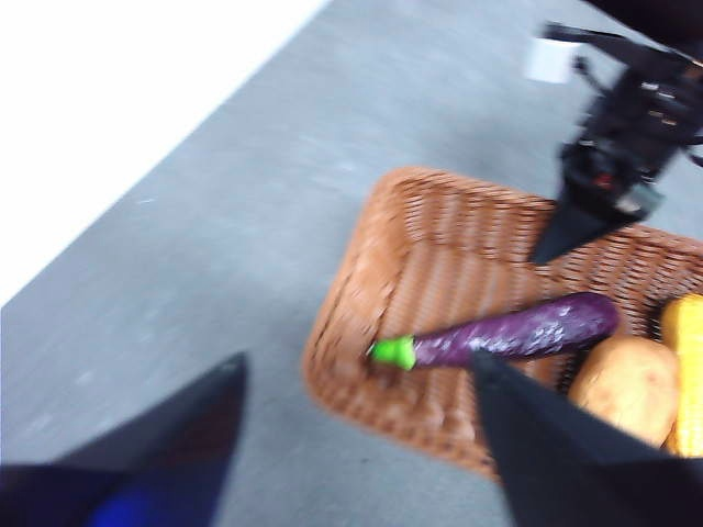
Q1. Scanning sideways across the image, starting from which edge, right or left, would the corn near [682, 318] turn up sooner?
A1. Right

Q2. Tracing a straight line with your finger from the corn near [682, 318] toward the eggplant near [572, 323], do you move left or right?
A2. Left

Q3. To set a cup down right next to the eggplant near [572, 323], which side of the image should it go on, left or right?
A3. Right

